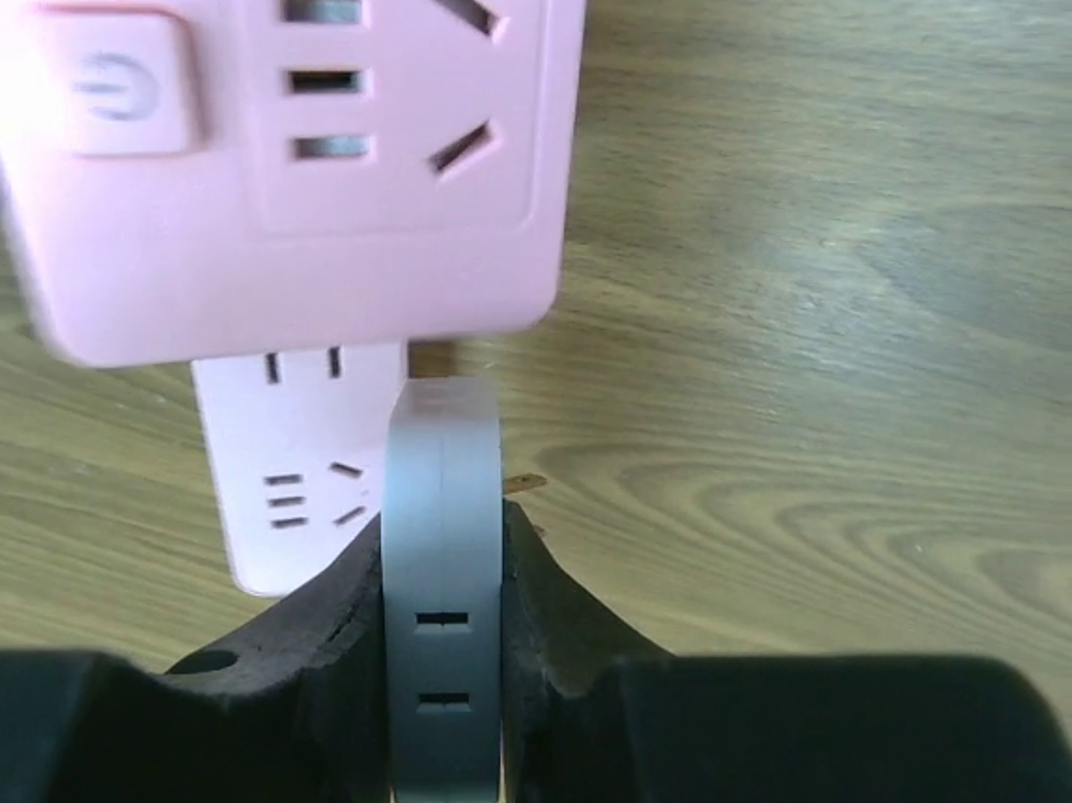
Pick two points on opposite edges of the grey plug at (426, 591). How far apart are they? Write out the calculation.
True size ≈ 1.6 cm
Edge pixels: (383, 591), (501, 591)
Size in pixels = 501 - 383 = 118 px
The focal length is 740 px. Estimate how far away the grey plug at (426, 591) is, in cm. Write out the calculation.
Distance = focal length * true size / size in pixels = 740 * 1.6 / 118 = 10.0 cm
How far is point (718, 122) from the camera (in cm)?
13.6
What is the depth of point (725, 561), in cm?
18.8
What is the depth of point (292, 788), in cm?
6.1
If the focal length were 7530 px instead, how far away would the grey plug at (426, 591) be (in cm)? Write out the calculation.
Distance = focal length * true size / size in pixels = 7530 * 1.6 / 118 = 102.1 cm
